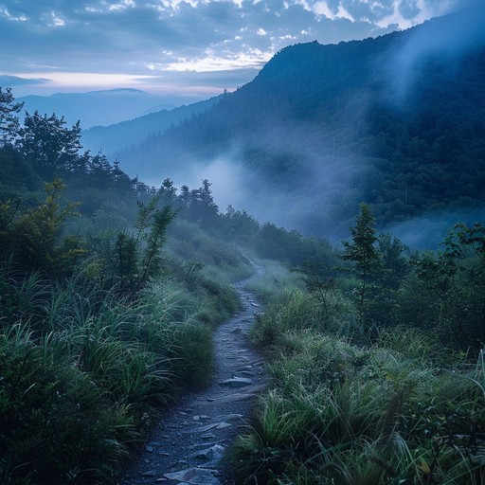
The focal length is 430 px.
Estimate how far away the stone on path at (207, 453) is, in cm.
385.0
